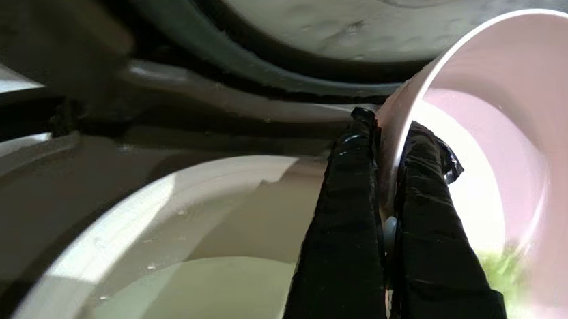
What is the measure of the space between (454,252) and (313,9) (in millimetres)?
104

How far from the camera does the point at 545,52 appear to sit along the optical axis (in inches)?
6.31

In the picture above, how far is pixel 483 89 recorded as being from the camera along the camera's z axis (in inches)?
7.41

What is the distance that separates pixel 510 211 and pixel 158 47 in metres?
0.166

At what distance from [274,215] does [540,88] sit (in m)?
0.146

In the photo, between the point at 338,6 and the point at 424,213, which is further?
the point at 338,6

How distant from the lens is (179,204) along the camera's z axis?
0.207 meters

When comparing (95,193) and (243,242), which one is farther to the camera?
(243,242)

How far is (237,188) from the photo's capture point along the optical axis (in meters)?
0.229

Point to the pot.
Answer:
[124, 236]

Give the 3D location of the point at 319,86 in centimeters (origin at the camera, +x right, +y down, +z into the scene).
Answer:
(1.7, -3.5, 21.5)

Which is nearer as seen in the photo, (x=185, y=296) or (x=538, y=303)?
(x=538, y=303)

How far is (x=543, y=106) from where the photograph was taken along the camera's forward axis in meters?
0.181

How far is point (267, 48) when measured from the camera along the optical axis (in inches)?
6.80

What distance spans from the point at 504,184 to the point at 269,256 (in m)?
0.134

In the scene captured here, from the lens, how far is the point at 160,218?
0.200m

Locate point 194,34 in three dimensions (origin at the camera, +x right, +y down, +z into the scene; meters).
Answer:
(-0.029, -0.041, 0.152)

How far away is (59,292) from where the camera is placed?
0.148 metres
